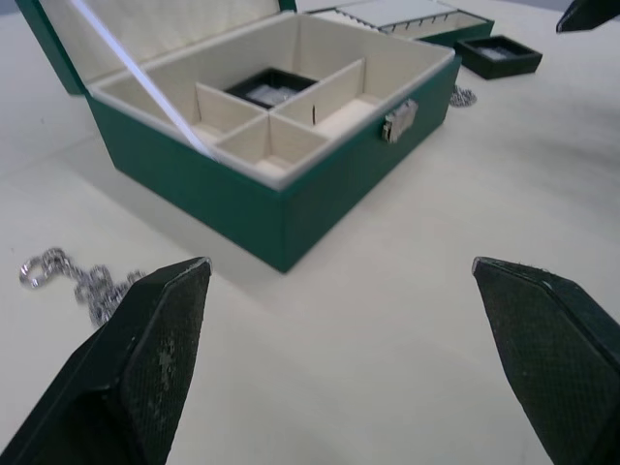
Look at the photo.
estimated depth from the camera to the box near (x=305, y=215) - 204 mm
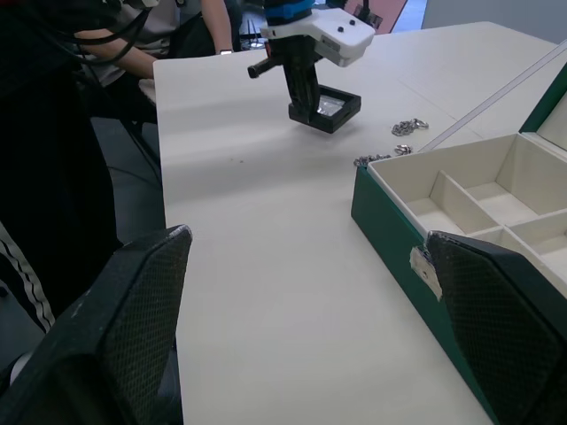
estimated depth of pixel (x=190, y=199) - 357 mm
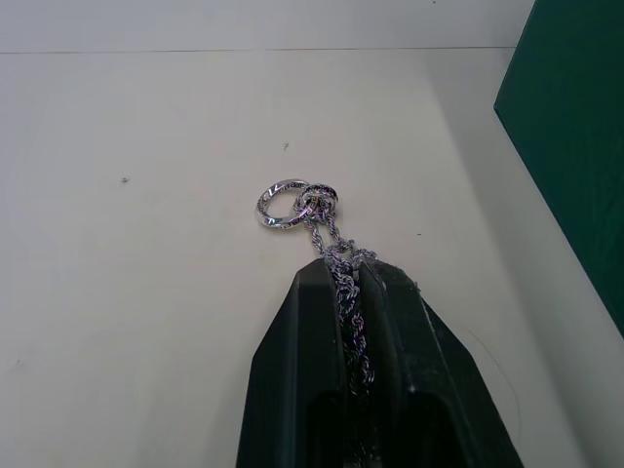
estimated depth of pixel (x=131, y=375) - 94 mm
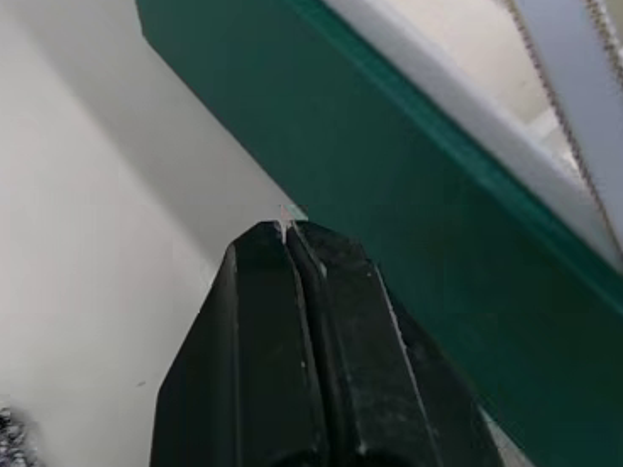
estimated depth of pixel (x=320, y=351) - 68 mm
